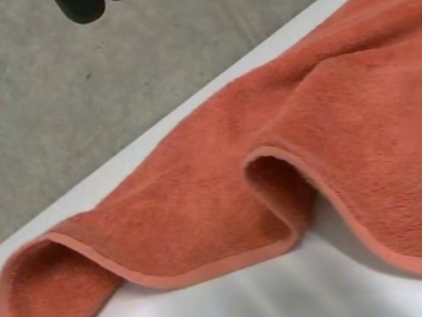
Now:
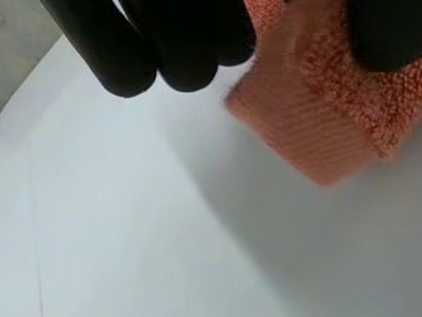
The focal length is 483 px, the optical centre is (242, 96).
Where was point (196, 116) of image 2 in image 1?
out of view
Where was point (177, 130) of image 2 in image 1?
out of view
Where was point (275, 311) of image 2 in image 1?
out of view
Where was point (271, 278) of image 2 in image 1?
out of view
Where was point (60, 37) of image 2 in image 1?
out of view
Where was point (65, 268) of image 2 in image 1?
out of view
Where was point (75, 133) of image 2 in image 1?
out of view
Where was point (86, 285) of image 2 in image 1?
out of view
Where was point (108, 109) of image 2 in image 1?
out of view
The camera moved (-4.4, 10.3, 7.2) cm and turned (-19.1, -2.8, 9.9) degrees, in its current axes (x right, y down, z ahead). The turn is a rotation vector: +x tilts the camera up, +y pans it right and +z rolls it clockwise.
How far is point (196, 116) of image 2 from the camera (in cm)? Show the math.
Match in image 1: out of view, so can't triangulate
Depth by eye ≈ 22.8 cm
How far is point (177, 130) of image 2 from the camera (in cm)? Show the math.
Match in image 1: out of view, so can't triangulate
Depth by eye ≈ 23.3 cm
